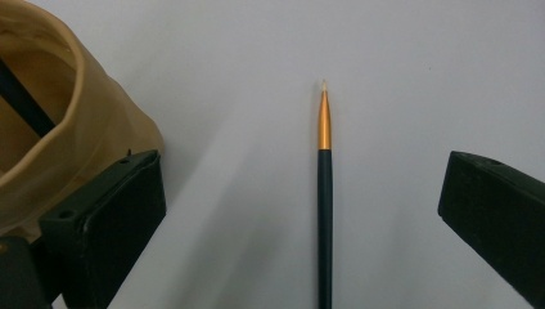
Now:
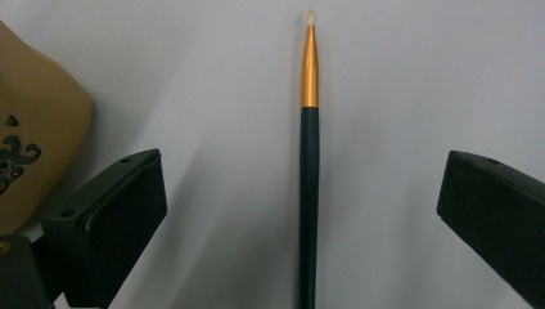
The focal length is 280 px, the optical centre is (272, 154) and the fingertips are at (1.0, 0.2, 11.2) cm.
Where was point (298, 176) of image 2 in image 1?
[316, 201]
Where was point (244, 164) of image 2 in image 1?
[272, 192]
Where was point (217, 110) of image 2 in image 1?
[253, 151]
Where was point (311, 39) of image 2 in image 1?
[325, 100]
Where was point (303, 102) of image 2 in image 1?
[319, 145]
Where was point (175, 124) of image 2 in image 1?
[221, 161]
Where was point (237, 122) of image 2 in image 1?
[267, 161]
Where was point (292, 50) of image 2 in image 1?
[310, 108]
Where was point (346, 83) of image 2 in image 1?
[352, 132]
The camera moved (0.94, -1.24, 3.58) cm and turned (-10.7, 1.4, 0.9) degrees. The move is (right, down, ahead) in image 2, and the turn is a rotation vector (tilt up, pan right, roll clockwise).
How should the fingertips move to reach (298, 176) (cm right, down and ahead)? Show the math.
In image 1: (316, 201)
Lens distortion: small
Without the rotation = (316, 201) rotated by (10.7, -1.4, -0.9) degrees = (309, 148)
Shift in y = 148 - 176 = -28 px
Pixels from centre = 148 - 154 = -6 px
Depth = (focal length * move down - pixels from centre * move ahead) / shift = (280 * (-1.24) - (-6) * 3.58) / (-28) = (-347.2 - (-21.48)) / (-28) = -325.72 / (-28) = 11.6 cm
Right of the camera = (x - centre x) * depth / focal length = (298 - 272) * 11.6 / 280 = 1.1 cm
Down from the camera = (y - centre y) * depth / focal length = (176 - 154) * 11.6 / 280 = 0.9 cm
From the fingertips = (right, down, depth) - fingertips = (1.1, 0.9, 11.6) - (1.0, 0.2, 11.2) = (0.1, 0.7, 0.4) cm
Is that point where the fingertips would close? yes
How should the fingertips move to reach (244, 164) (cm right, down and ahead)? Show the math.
In image 1: (272, 192)
Lens distortion: small
Without the rotation = (272, 192) rotated by (10.7, -1.4, -0.9) degrees = (265, 140)
Shift in y = 140 - 164 = -24 px
Pixels from centre = 140 - 154 = -14 px
Depth = (focal length * move down - pixels from centre * move ahead) / shift = (280 * (-1.24) - (-14) * 3.58) / (-24) = (-347.2 - (-50.12)) / (-24) = -297.08 / (-24) = 12.4 cm
Right of the camera = (x - centre x) * depth / focal length = (244 - 272) * 12.4 / 280 = -1.2 cm
Down from the camera = (y - centre y) * depth / focal length = (164 - 154) * 12.4 / 280 = 0.4 cm
From the fingertips = (right, down, depth) - fingertips = (-1.2, 0.4, 12.4) - (1.0, 0.2, 11.2) = (-2.2, 0.2, 1.2) cm
Is that point where the fingertips would close? maybe
